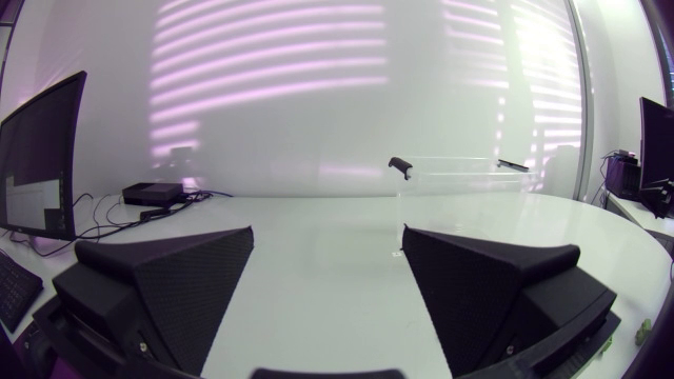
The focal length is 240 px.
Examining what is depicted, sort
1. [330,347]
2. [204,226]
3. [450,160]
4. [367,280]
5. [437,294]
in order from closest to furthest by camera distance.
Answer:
1. [437,294]
2. [330,347]
3. [367,280]
4. [450,160]
5. [204,226]

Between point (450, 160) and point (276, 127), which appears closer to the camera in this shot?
point (450, 160)

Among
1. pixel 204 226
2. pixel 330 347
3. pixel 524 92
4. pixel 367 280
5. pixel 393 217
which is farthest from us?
pixel 524 92

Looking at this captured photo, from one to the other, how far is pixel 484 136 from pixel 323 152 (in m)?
0.63

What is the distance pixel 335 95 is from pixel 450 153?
463 mm

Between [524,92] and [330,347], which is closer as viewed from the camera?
[330,347]

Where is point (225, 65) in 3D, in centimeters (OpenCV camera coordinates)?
(-35.4, -37.1, 72.4)

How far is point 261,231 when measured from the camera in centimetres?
54.6

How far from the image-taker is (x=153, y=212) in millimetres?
580

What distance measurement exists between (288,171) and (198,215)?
1.083 ft

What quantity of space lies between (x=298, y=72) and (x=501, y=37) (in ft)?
2.88

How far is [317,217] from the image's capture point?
0.64 meters

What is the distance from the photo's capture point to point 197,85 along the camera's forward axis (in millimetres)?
735

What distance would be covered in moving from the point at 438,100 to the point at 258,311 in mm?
815

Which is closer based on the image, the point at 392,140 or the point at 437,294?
the point at 437,294

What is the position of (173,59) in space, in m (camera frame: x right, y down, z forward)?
(-0.595, -0.434, 0.708)

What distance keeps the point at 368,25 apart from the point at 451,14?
1.173ft

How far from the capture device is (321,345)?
23.0 cm

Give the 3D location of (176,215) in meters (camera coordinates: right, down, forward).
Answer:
(-0.454, 0.131, 0.610)

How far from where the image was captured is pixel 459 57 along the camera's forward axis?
0.72 m

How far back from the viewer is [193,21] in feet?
2.23

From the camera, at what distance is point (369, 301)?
0.31 m

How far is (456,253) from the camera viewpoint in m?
0.06
